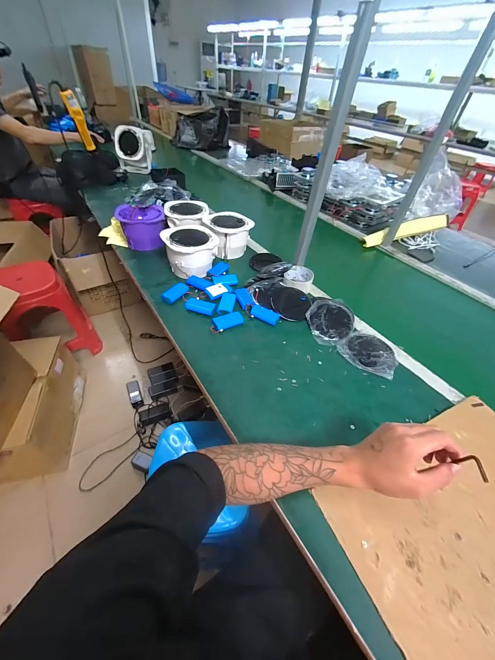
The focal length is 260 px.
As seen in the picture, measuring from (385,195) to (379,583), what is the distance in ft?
3.85

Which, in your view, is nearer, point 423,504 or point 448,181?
point 423,504

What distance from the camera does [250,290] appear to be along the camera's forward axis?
0.70m

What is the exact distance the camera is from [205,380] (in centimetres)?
49.5

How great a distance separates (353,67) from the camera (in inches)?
18.14

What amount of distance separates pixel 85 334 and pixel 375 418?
1.45m

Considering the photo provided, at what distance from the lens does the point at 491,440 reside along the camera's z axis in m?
0.44

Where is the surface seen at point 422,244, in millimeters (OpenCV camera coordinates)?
(676, -329, 984)

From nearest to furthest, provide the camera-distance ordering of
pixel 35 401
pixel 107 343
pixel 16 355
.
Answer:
pixel 16 355
pixel 35 401
pixel 107 343

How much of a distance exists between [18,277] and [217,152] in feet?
5.61

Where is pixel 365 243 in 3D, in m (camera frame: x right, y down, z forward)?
(0.440, -0.323, 0.956)

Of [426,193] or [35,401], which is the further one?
[426,193]

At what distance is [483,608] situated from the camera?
0.30 meters

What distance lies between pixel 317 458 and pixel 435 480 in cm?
13.0

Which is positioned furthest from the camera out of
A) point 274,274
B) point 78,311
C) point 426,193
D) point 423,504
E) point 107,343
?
point 107,343

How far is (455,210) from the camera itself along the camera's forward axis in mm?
1006

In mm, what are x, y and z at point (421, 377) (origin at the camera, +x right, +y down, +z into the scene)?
(369, 101, 543)

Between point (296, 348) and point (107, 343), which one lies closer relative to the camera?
point (296, 348)

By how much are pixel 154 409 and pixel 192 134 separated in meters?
2.06

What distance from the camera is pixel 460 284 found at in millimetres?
805

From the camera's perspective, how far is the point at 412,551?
330 millimetres

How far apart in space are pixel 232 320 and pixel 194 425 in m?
0.37

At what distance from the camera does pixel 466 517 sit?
0.36 m
